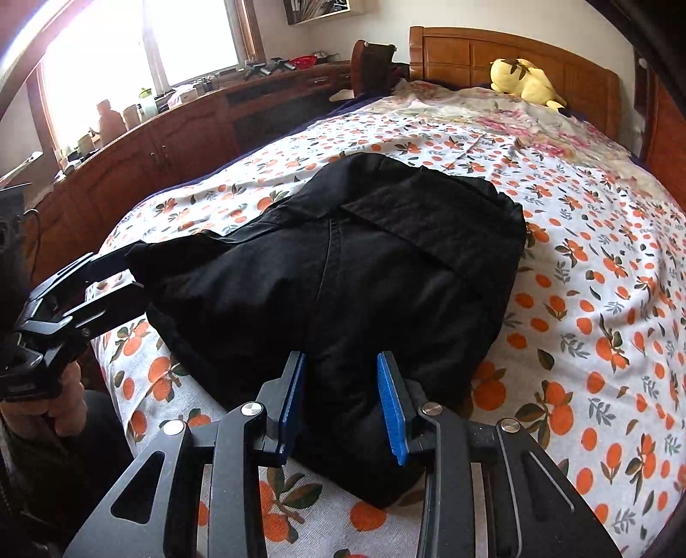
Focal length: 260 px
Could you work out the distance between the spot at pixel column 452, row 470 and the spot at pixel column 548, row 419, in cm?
approx 13.4 cm
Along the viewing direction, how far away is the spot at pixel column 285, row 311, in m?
I'd estimate 0.140 m.
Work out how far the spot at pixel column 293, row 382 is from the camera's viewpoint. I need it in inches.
That's 3.9 in.
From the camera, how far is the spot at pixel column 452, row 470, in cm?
5.4 cm.
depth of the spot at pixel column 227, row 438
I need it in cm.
The spot at pixel column 227, row 438 sits about 6.5 cm away.
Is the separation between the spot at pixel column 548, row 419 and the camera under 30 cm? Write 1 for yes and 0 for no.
1
